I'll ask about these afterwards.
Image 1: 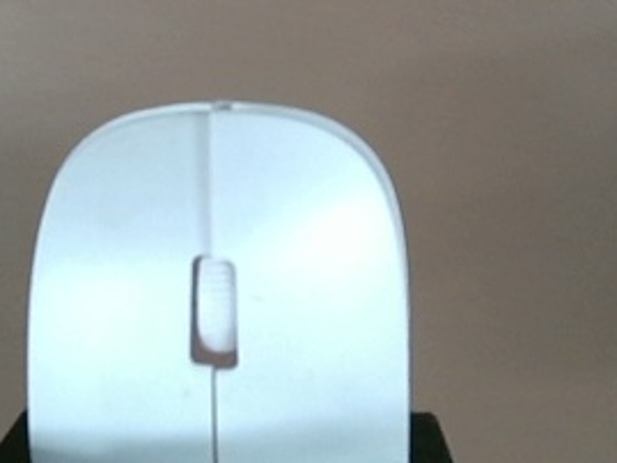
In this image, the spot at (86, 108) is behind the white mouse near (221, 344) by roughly 17.4 cm.
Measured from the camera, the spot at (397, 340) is 12.8 cm away.
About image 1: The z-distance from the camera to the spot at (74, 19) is 29.2 cm.
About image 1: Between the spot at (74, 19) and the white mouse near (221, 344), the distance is 19.9 cm.
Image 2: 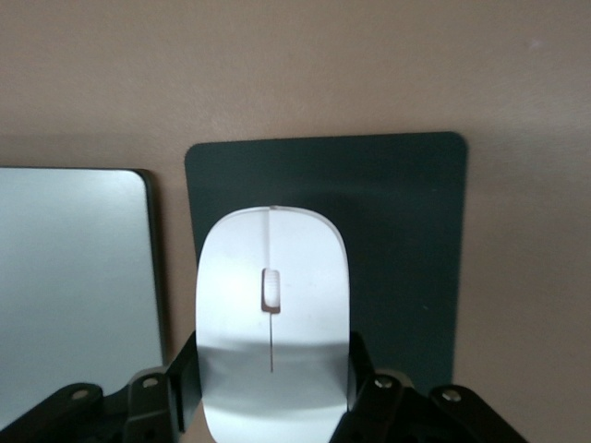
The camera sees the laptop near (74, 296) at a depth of 22.6 cm.
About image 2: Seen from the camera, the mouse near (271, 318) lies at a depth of 12.6 cm.
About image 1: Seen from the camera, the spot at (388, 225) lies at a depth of 12.5 cm.
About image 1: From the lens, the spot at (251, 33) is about 29.1 cm away.
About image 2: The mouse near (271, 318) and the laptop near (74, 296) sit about 16.7 cm from each other.
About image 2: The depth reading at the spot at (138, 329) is 22.9 cm.
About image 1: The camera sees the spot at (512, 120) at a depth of 29.5 cm.
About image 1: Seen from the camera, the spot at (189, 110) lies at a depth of 12.3 cm.
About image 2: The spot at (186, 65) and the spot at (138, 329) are 16.3 cm apart.
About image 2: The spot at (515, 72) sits 18.9 cm from the camera.
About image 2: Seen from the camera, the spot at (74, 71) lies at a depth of 20.1 cm.
